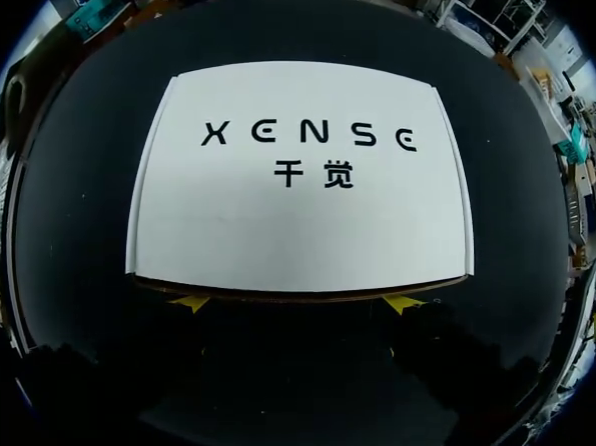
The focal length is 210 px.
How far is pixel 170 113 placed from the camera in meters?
0.095

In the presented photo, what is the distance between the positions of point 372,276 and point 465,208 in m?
0.070

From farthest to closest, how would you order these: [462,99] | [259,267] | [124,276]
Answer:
[462,99] > [124,276] > [259,267]

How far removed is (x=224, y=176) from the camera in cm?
8.9

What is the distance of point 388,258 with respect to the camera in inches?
3.34

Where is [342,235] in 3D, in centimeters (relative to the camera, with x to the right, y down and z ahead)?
(1.8, 0.5, 8.6)

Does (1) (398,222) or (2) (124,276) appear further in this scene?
(2) (124,276)

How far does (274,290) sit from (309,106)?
0.291 feet

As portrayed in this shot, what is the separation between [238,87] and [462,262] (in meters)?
0.155

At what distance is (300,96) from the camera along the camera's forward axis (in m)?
0.097

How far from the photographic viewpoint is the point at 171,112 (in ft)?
0.311

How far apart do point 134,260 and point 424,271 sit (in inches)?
5.48

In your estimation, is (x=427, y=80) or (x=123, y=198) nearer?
(x=123, y=198)

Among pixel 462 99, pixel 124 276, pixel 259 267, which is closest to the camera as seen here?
pixel 259 267

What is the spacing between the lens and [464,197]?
3.62 inches

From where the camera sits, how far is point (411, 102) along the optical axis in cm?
9.9

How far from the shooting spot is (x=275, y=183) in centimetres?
8.9

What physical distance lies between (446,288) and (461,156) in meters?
0.117

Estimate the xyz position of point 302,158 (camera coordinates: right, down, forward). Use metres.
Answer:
(0.002, -0.029, 0.091)

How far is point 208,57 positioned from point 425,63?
9.75 inches

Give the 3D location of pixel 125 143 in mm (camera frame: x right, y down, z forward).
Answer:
(-164, -74, 141)

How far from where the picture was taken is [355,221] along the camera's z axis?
0.087 m

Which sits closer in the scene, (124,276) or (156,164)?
(156,164)
